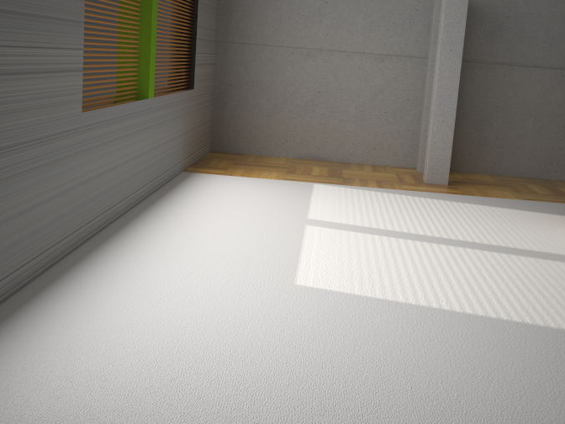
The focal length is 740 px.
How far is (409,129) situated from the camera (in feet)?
24.0

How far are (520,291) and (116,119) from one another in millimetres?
2328

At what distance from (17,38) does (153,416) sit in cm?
153

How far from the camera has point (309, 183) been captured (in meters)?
6.03

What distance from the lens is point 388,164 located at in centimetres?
740

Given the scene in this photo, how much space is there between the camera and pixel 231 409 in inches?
85.4

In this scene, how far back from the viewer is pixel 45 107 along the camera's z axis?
3.13m

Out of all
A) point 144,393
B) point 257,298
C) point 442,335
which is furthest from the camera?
point 257,298

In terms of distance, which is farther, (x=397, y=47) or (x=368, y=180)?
(x=397, y=47)

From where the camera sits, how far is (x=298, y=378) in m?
2.39

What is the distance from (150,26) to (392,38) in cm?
313

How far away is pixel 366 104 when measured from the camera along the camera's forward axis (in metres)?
7.29

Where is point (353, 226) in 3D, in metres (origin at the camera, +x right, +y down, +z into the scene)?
(0.44, 0.09, 4.60)

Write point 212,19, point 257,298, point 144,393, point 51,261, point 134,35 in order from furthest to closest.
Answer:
point 212,19 > point 134,35 > point 51,261 > point 257,298 > point 144,393

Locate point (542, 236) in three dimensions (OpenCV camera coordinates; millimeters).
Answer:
(1667, 160, 4690)

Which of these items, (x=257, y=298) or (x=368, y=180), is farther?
(x=368, y=180)

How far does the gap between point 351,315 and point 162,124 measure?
2.74 m

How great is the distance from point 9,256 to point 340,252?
5.62 ft

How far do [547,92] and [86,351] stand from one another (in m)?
5.89

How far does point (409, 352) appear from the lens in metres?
2.66

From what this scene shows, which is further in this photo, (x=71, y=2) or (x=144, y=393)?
(x=71, y=2)

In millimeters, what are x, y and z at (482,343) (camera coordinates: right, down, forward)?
(756, 498, 2795)

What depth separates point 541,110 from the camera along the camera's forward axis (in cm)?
718
